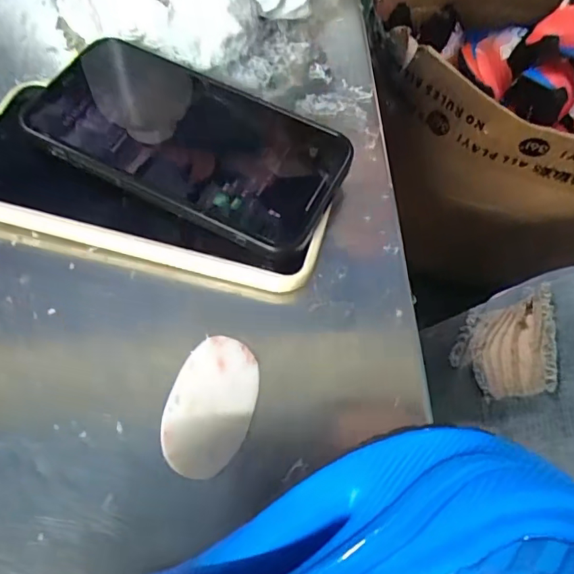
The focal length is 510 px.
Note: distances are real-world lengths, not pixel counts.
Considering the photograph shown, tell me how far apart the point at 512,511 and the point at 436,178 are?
2.097 feet

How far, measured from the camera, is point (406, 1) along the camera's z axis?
914mm

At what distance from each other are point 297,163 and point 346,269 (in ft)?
0.178

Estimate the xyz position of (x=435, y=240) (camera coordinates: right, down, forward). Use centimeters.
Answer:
(24.3, -7.7, 83.2)

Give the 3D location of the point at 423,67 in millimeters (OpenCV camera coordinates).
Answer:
(170, -274, 637)

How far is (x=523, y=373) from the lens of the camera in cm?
35.0

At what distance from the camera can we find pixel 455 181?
0.707 meters

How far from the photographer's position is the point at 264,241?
0.716 ft

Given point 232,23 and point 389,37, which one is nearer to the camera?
point 232,23

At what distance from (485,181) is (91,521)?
65.7 centimetres

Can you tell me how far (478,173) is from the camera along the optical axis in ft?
2.255

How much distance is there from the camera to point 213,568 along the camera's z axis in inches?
4.92

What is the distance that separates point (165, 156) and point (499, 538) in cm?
19.8

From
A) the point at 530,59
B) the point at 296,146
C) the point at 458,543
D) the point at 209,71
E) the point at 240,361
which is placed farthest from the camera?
the point at 530,59

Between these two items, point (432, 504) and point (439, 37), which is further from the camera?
point (439, 37)

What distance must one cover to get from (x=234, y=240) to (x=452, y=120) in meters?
0.531

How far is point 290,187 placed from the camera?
23.0 cm

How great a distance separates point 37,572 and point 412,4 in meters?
1.033

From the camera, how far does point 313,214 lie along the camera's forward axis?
0.228 metres

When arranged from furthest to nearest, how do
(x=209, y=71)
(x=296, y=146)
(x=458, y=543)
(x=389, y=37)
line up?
(x=389, y=37), (x=209, y=71), (x=296, y=146), (x=458, y=543)

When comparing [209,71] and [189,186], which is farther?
[209,71]

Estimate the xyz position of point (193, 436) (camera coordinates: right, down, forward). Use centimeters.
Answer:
(-3.6, 5.8, 19.8)

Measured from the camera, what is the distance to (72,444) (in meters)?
0.199
